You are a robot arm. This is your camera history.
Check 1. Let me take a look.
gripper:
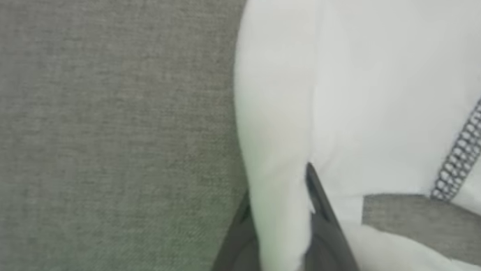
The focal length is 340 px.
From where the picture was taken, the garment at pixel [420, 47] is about 11.4 cm away.
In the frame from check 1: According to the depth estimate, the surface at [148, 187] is 10.7 cm from the camera.
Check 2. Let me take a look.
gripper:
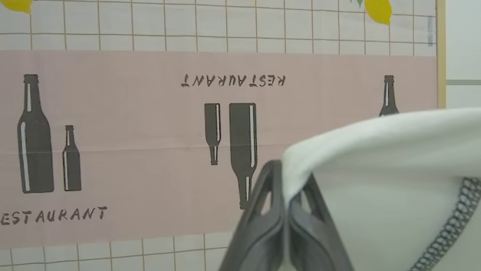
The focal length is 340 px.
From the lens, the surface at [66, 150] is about 58.3 cm away.
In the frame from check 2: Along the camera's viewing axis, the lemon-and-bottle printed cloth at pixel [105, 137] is 58.5 cm out.
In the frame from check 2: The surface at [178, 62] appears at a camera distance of 59.3 cm.
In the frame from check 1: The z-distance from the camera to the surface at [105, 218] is 10.5 cm.
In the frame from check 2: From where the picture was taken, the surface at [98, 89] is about 58.8 cm away.
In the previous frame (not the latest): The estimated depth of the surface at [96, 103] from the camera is 11.4 cm.
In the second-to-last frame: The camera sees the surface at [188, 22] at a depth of 11.9 cm.
